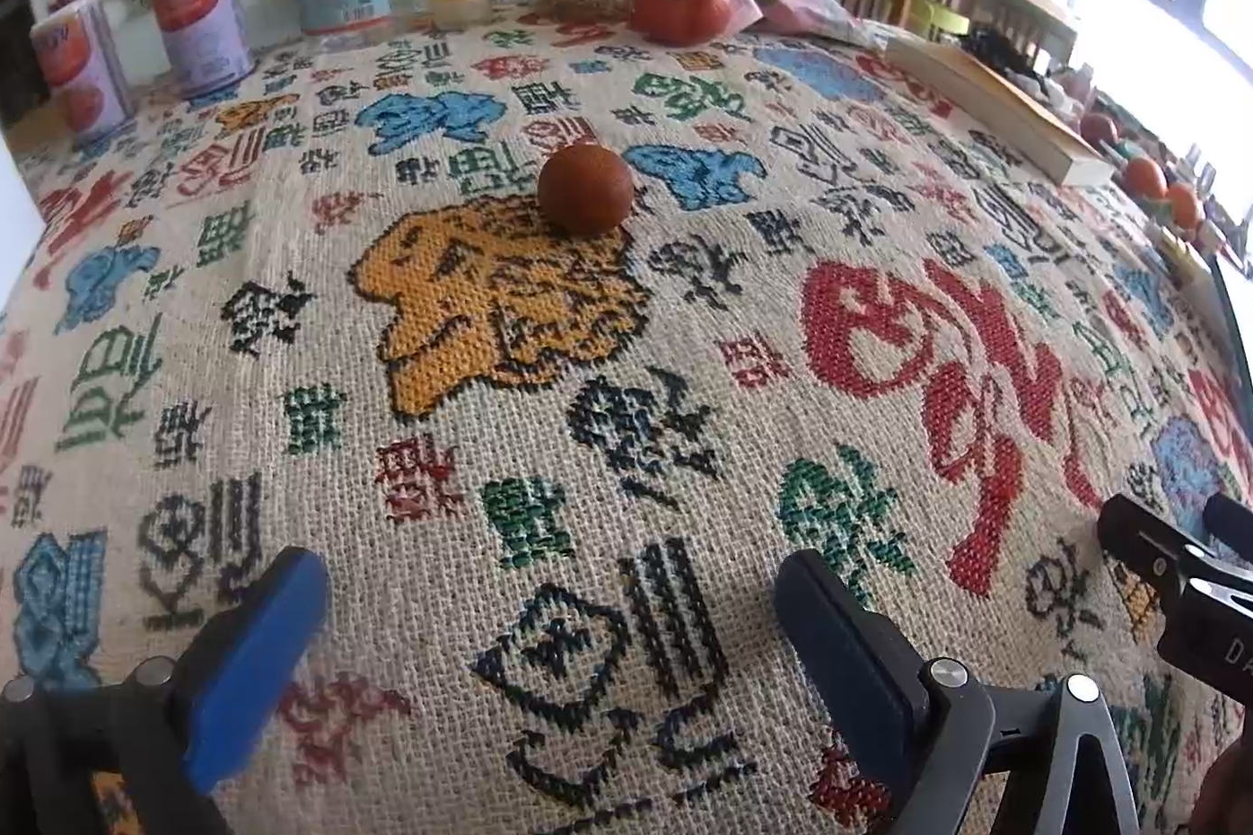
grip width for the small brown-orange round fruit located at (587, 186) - 31 millimeters.
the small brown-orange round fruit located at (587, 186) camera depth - 165 millimeters.
